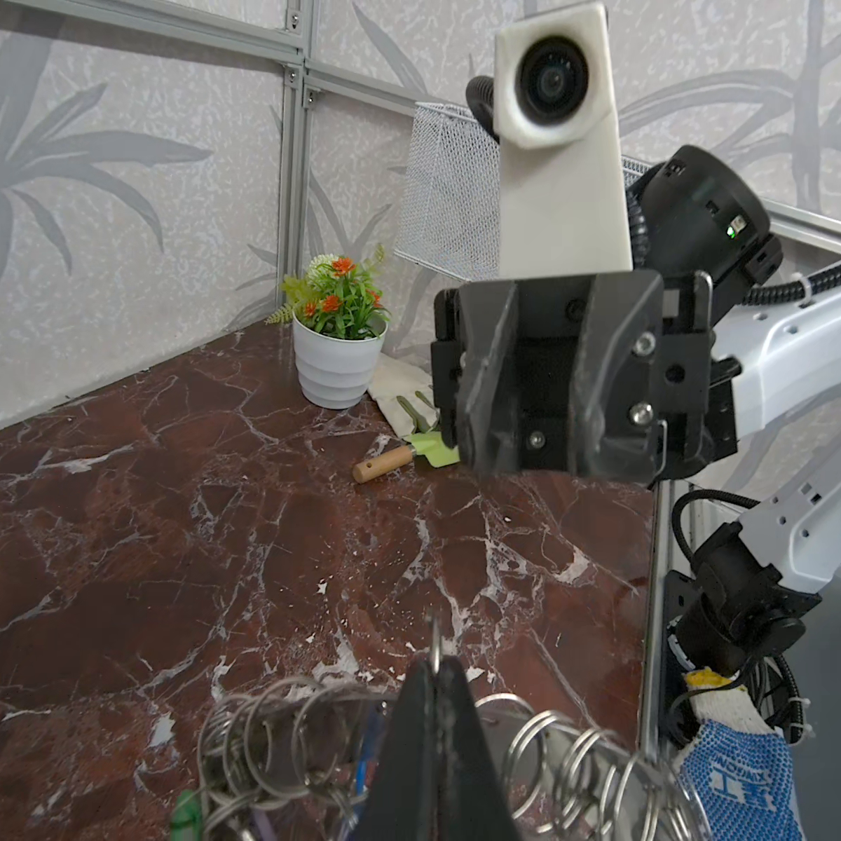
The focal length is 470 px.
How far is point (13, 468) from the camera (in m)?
0.48
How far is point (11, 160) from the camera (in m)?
0.47
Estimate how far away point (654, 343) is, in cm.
15.2
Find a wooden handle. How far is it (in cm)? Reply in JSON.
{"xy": [399, 457], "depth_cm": 60.4}
